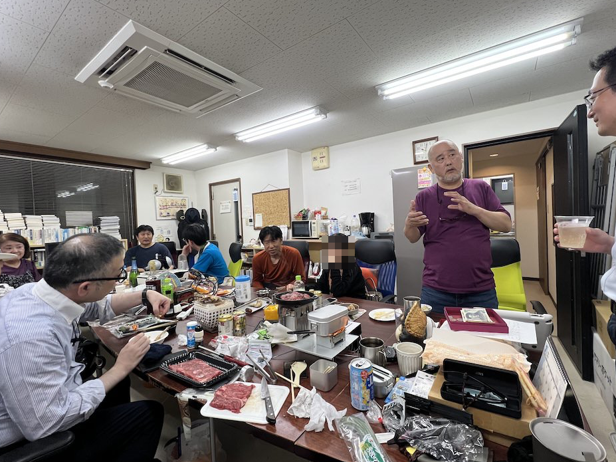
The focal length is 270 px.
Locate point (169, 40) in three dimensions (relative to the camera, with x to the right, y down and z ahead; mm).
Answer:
(-1027, -1418, 2028)

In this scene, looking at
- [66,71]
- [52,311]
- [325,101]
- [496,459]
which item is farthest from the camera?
[325,101]

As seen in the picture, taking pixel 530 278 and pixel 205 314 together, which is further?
pixel 530 278

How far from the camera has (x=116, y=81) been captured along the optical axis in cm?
244

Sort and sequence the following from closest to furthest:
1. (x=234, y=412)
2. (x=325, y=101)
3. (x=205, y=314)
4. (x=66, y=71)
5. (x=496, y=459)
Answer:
(x=496, y=459) < (x=234, y=412) < (x=205, y=314) < (x=66, y=71) < (x=325, y=101)

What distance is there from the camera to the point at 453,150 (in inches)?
70.6

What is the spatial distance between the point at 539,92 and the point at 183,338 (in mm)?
4304

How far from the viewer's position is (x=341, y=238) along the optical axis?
2172 mm

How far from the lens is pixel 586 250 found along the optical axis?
3.61ft

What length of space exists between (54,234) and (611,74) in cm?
662

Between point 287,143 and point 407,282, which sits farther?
point 287,143

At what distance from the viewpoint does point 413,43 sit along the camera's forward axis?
2135 millimetres

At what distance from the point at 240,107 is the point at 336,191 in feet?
7.64

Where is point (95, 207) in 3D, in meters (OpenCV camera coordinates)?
(-4.08, -0.47, 5.37)

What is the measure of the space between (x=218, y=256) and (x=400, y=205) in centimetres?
251

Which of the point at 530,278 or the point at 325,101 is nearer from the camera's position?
the point at 325,101

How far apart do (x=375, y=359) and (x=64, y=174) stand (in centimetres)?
626

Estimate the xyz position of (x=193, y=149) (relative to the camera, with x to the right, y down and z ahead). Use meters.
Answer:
(-2.07, -1.49, 4.99)

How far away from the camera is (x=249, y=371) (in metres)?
1.21

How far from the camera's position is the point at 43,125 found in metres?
3.60

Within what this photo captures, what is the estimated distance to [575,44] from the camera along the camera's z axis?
2.14m

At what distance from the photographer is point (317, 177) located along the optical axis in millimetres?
5248

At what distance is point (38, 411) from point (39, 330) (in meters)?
0.28
